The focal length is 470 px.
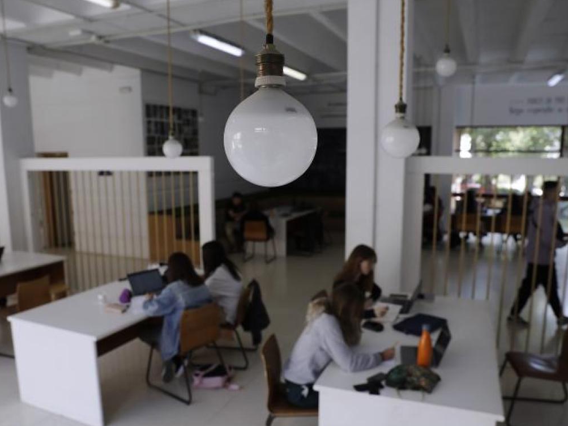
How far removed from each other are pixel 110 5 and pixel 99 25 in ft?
5.08

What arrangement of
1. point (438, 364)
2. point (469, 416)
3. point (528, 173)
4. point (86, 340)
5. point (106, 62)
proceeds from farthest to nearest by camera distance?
point (106, 62), point (528, 173), point (86, 340), point (438, 364), point (469, 416)

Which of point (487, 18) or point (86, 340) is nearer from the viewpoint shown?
point (86, 340)

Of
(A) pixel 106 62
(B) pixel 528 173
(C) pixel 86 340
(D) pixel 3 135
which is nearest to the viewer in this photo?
(C) pixel 86 340

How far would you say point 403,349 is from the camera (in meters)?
2.83

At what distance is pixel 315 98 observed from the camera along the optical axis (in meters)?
12.5

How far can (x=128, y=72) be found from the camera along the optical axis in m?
8.66

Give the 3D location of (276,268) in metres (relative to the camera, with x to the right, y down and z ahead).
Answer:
(-0.12, 0.95, 7.90)

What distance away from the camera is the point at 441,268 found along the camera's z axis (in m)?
7.78

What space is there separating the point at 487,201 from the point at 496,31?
4545mm

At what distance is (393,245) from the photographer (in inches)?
176

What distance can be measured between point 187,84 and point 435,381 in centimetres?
885

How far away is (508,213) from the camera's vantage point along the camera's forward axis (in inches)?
170

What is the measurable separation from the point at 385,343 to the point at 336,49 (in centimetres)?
610

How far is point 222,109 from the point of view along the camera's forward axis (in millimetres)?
11414

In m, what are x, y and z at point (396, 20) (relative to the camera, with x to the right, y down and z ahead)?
(1.01, -1.74, 4.21)

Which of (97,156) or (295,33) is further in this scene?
(97,156)

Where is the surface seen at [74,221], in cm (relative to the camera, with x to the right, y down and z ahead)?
(-412, 16, 919)

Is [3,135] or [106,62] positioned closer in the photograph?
[3,135]

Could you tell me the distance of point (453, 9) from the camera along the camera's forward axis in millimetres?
5814

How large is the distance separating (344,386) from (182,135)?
811 centimetres

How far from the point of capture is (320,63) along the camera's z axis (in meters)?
9.68

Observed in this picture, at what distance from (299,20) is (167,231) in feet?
14.1
